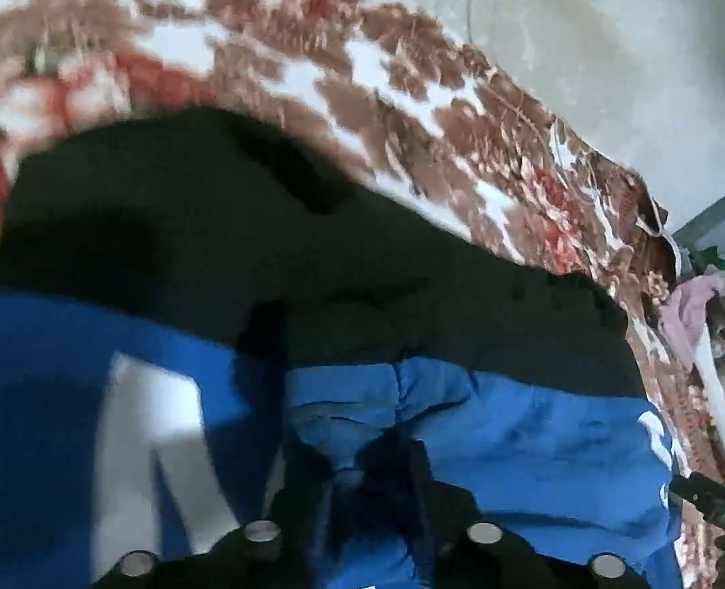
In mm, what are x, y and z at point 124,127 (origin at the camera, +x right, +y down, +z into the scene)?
(-108, -81, 155)

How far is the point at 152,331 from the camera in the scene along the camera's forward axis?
0.408 feet

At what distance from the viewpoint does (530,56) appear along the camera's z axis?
2.234 ft

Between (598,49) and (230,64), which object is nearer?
(230,64)

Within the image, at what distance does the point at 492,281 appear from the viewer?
0.784ft

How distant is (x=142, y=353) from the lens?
0.391ft

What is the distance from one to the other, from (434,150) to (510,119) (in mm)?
312

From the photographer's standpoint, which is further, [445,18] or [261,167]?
[445,18]

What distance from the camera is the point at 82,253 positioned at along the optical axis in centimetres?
11.9

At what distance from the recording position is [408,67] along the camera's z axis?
0.534 metres

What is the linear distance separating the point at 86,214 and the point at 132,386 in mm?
69

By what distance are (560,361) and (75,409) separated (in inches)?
9.75

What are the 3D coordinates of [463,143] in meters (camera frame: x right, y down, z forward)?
(0.135, -0.211, 0.526)

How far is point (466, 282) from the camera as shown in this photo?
0.220m

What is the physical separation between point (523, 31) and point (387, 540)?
33.67 inches

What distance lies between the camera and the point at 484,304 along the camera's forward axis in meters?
0.216

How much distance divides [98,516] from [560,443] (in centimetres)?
21.1

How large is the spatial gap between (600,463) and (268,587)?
208mm

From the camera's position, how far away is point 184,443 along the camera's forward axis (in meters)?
0.113

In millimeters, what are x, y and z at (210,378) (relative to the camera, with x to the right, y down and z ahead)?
(-52, 27, 131)

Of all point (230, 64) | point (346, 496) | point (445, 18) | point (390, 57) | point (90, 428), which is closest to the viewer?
point (90, 428)

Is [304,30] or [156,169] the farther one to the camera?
[304,30]

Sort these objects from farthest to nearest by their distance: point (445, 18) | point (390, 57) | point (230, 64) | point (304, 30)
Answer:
point (445, 18) > point (390, 57) > point (304, 30) > point (230, 64)
